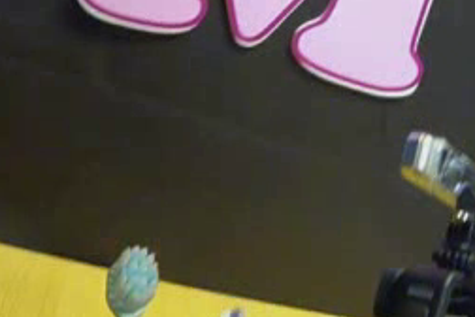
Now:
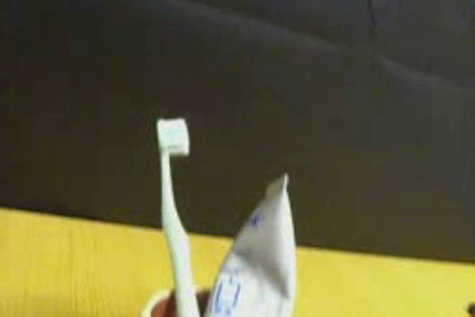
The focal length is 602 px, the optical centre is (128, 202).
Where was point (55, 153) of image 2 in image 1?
[110, 224]
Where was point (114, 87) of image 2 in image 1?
[163, 180]
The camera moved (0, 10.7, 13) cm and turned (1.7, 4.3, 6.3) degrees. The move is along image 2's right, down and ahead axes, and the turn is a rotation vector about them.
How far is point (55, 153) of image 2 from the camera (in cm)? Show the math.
In image 1: (110, 224)
Lens distortion: too large to triangulate
Estimated depth ≈ 56.6 cm
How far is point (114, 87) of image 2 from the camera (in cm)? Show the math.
In image 1: (163, 180)
Lens distortion: too large to triangulate
Estimated depth ≈ 52.6 cm
